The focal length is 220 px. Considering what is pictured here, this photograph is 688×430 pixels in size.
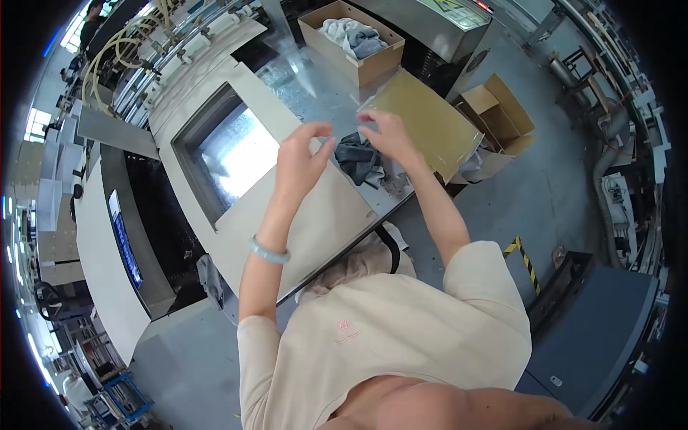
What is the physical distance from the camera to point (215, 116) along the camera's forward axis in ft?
1.793

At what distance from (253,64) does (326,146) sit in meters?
0.517

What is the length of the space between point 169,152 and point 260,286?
1.564 feet

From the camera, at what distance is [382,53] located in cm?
41.3

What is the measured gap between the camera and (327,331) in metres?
0.264

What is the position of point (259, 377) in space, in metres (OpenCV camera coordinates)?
(-0.103, 0.197, 0.206)

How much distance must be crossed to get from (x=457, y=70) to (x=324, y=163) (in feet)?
1.700

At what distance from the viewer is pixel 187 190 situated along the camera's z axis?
44.5 centimetres

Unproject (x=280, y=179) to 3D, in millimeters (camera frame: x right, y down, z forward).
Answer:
(-86, -55, 297)

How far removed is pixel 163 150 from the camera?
45.5cm

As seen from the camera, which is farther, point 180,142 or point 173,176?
point 180,142

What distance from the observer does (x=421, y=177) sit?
356 millimetres

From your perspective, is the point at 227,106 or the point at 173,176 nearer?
the point at 173,176

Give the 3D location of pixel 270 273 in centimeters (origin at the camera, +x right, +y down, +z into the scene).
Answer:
(-11.0, 8.4, 32.2)

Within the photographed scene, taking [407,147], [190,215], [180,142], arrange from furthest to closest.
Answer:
[180,142]
[190,215]
[407,147]

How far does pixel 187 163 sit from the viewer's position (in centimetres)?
49.6

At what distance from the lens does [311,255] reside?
435 mm

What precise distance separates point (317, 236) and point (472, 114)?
0.801 meters

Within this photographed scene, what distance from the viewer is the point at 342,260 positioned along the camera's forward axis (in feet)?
1.741

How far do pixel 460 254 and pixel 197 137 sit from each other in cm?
77.9

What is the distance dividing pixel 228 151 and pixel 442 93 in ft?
2.177

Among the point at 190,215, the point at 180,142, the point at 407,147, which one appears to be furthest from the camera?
the point at 180,142
